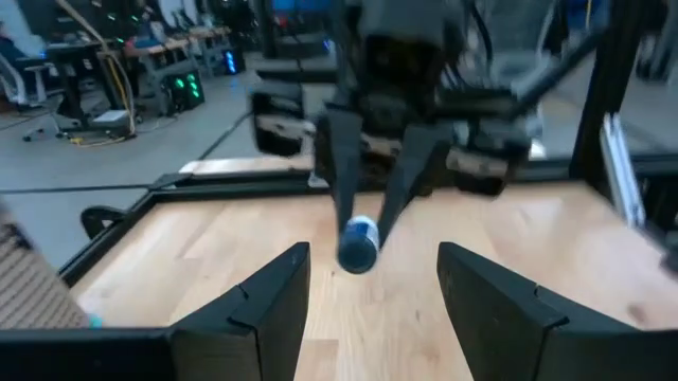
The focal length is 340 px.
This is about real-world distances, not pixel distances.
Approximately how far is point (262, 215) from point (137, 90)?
4655 mm

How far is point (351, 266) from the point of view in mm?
150

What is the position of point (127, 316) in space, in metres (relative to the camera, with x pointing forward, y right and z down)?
(0.380, -0.239, 0.137)

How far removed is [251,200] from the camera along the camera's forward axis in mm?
586

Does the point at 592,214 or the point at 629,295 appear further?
the point at 592,214

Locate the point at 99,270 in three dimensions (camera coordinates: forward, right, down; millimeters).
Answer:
(456, -326, 102)

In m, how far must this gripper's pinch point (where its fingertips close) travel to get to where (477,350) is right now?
0.040

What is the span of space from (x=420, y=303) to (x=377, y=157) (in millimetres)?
194

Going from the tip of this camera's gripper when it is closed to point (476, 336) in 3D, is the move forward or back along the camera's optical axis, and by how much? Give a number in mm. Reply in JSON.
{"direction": "back", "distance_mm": 27}

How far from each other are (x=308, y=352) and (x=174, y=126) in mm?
4245

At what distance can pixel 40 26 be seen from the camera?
11.362 ft

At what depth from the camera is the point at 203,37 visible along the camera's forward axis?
5.245 meters

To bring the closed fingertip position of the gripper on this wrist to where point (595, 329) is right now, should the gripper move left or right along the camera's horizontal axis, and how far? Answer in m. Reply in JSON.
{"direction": "right", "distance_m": 0.032}

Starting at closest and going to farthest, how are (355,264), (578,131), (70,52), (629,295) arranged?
1. (355,264)
2. (629,295)
3. (578,131)
4. (70,52)

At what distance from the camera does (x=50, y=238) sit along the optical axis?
6.942ft

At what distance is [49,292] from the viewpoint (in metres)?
0.289

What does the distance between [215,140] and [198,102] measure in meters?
1.635

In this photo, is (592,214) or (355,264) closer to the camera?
(355,264)

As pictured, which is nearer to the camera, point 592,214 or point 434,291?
point 434,291

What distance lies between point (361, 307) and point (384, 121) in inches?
8.58

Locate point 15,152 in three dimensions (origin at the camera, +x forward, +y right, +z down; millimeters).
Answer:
(3613, -3471, -439)

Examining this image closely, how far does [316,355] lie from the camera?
12.56 inches

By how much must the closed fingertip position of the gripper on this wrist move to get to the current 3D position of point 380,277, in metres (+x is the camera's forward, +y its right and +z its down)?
(0.291, 0.035, 0.079)

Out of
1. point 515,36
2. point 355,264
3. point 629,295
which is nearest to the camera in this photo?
point 355,264

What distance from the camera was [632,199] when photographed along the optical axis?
0.462 m

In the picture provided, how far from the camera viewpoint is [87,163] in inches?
126.03

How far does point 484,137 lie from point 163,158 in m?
3.416
